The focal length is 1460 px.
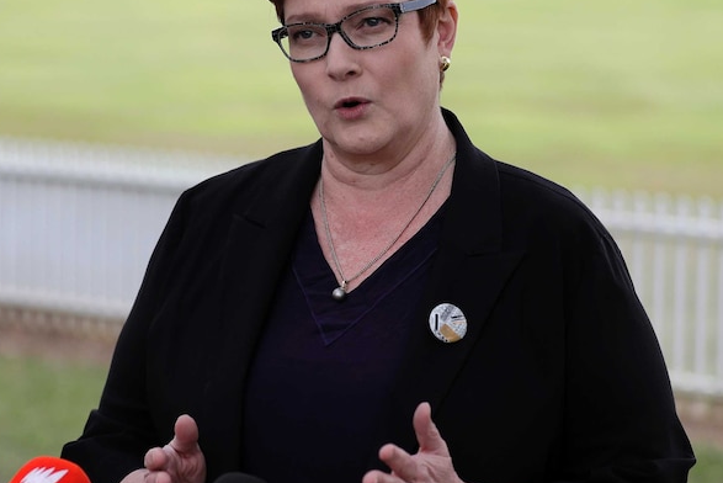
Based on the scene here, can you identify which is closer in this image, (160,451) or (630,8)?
(160,451)

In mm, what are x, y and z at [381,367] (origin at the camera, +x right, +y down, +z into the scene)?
(32, 206, 2392)

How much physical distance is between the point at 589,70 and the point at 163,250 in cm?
2640

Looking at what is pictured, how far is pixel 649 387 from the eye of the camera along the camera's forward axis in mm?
2367

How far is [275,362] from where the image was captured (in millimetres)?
2471

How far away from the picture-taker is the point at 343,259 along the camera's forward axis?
8.33 ft

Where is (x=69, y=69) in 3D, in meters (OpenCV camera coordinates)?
(-5.67, -3.34, 28.15)

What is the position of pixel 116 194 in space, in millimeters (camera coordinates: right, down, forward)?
(-1758, -340, 10422)

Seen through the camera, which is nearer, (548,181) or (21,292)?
(548,181)

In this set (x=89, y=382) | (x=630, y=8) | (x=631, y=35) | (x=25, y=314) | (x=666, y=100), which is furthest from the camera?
(x=630, y=8)

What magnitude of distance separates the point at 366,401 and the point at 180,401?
0.36m

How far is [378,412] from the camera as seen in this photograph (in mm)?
2366

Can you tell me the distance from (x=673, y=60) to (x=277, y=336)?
2837 cm

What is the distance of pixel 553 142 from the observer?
20.0m

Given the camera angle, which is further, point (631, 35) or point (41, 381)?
point (631, 35)

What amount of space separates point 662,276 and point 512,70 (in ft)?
63.8

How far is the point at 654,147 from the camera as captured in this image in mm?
19696

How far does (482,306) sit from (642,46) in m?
31.2

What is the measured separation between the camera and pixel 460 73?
2776 centimetres

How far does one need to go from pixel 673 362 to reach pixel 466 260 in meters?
7.00

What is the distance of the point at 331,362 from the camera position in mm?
2425

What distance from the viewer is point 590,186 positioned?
16724 mm

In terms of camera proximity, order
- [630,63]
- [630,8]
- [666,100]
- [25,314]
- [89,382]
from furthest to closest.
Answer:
1. [630,8]
2. [630,63]
3. [666,100]
4. [25,314]
5. [89,382]
